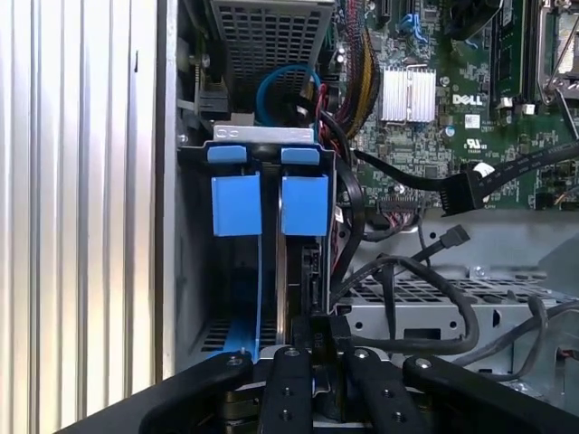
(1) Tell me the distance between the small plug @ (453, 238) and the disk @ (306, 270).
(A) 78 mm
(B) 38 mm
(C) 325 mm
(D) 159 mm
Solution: D
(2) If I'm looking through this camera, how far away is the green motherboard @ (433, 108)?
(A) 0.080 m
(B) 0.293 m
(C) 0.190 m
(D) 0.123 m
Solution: B
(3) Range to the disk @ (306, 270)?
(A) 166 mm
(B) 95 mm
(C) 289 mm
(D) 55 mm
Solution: A
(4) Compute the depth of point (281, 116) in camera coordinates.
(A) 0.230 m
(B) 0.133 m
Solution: A
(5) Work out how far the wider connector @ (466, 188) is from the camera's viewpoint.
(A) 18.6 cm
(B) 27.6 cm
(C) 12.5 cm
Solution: C
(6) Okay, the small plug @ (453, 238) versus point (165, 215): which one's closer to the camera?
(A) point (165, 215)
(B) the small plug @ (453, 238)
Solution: A
